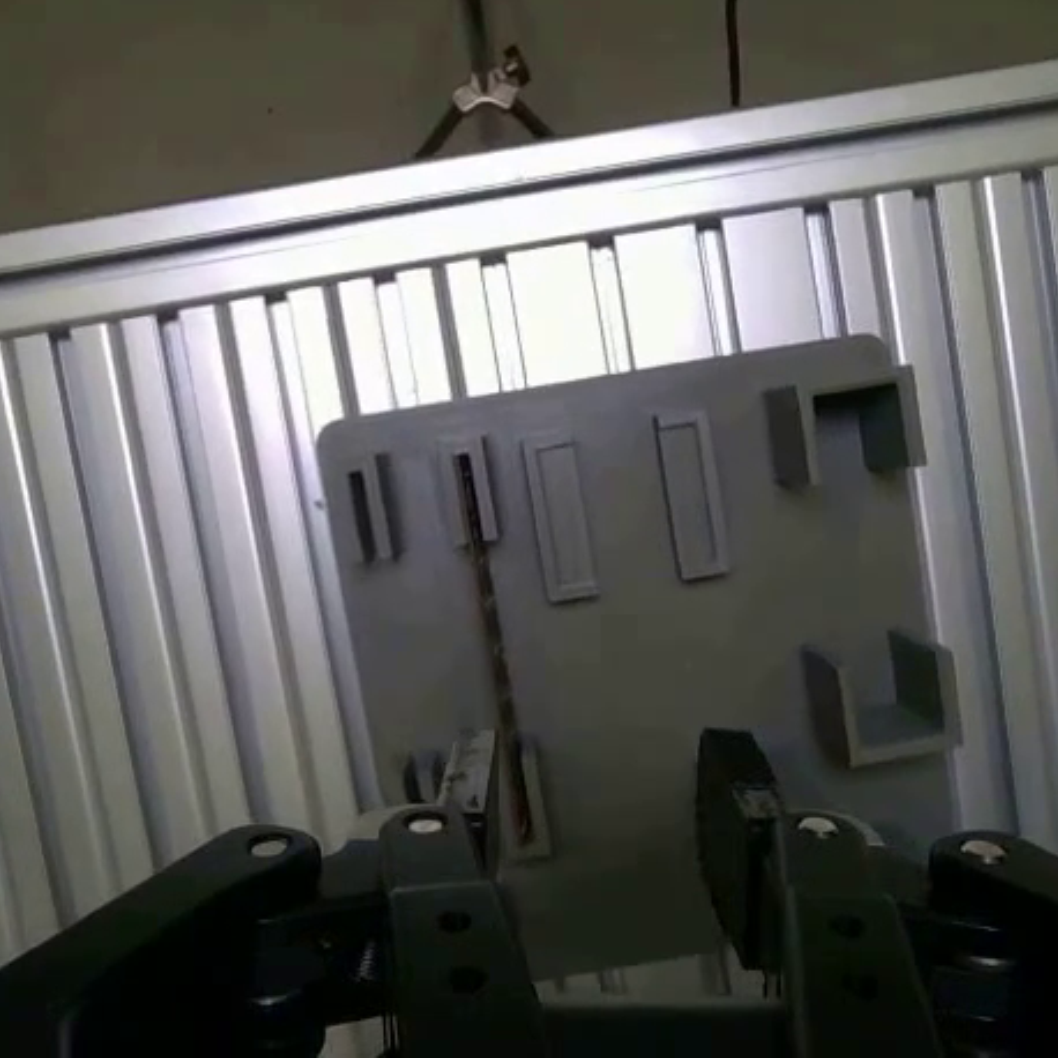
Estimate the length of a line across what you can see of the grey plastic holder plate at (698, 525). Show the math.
Physical span ≈ 21.4 cm
Edge pixels: (609, 378), (704, 948)
Span in the image = √((704 − 609)² + (948 − 378)²) = 578 px
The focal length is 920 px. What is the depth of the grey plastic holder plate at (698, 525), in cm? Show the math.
Depth = focal length × physical span ÷ span in the image = 920 × 21.4 ÷ 578 = 34.1 cm
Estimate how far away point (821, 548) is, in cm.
32.8
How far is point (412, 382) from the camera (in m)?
0.330
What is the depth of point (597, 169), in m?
0.326
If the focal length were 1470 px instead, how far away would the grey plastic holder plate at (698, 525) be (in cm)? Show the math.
Depth = focal length × physical span ÷ span in the image = 1470 × 21.4 ÷ 578 = 54.4 cm
